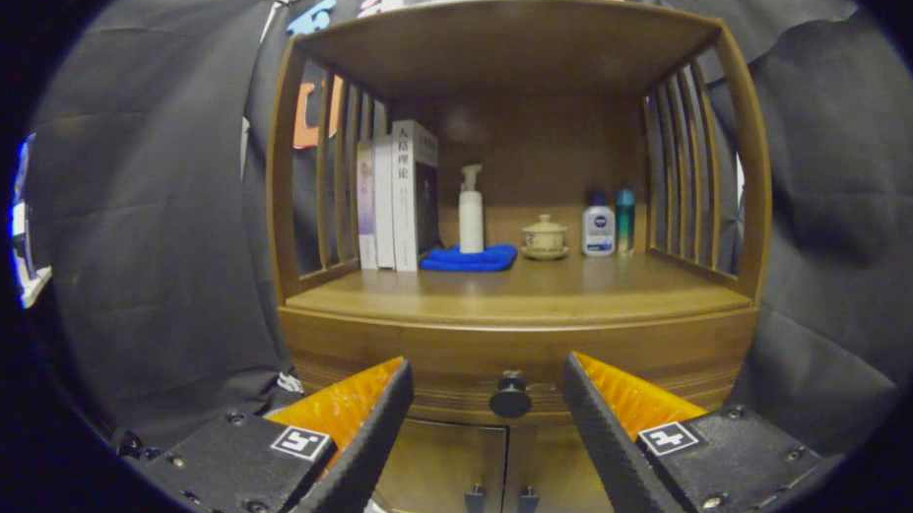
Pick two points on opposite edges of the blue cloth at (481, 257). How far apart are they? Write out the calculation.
Real size ≈ 14.0 cm
Edge pixels: (425, 257), (514, 257)
Apparent size = 514 - 425 = 89 px
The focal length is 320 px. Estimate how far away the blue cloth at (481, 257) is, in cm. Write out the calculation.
Distance from the camera = focal length * real size / apparent size = 320 * 14.0 / 89 = 50.3 cm
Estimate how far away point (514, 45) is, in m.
0.376
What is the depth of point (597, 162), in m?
0.584
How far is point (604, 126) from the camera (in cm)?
57.2
